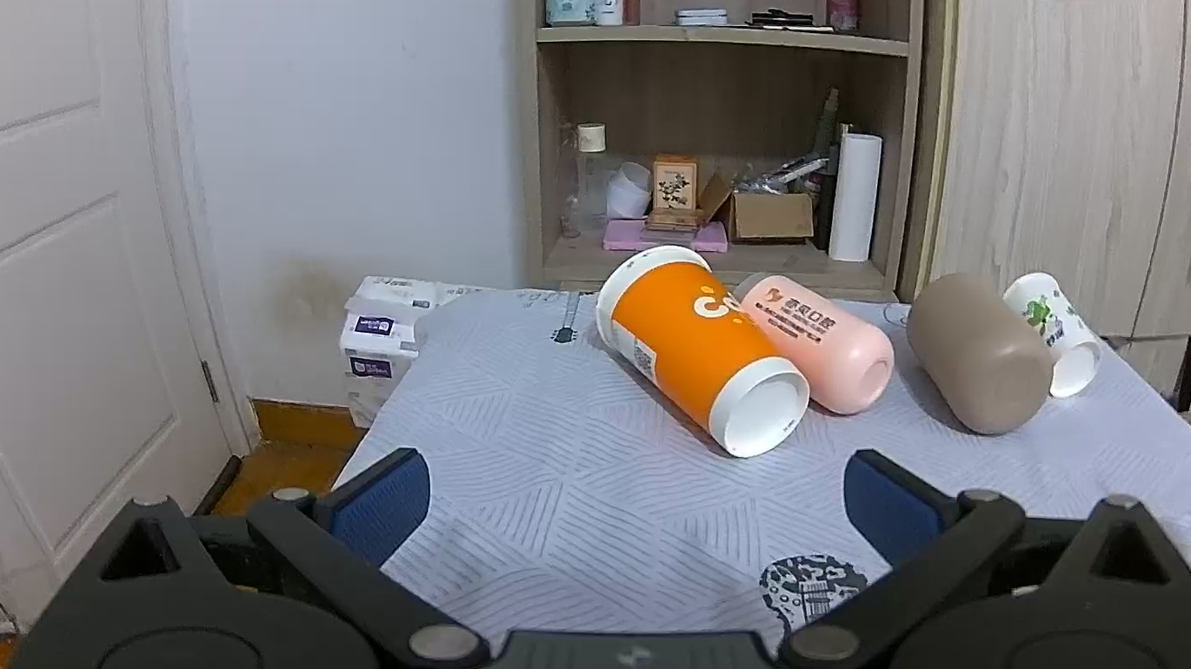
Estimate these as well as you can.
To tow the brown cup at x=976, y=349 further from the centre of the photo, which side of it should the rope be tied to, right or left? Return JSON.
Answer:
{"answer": "right"}
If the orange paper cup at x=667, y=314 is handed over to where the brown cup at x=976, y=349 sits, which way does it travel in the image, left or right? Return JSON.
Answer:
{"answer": "right"}
